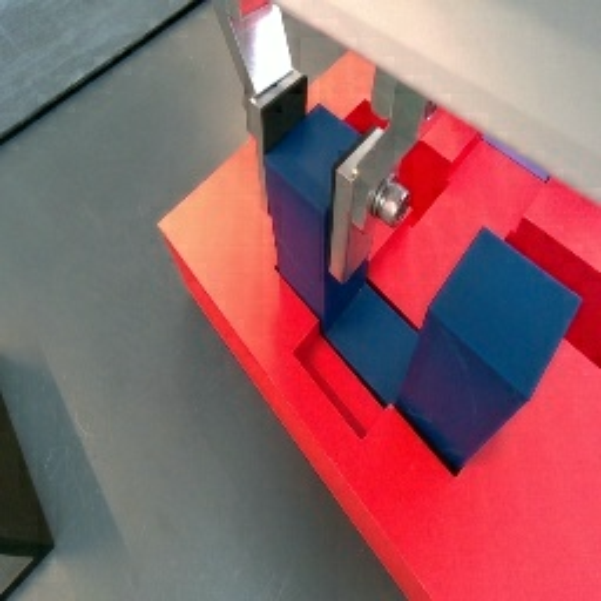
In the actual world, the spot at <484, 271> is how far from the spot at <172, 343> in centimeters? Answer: 18.2
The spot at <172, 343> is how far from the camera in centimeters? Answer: 23.0
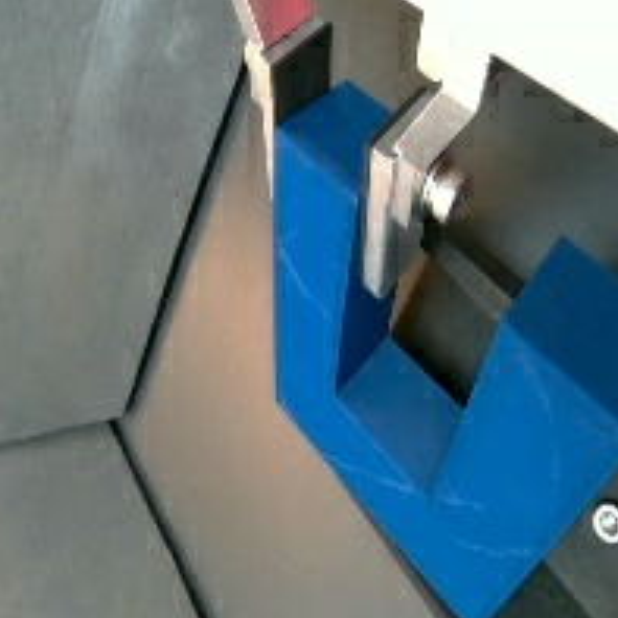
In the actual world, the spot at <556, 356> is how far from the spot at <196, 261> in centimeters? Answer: 25.2
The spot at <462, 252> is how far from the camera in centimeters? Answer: 15.9
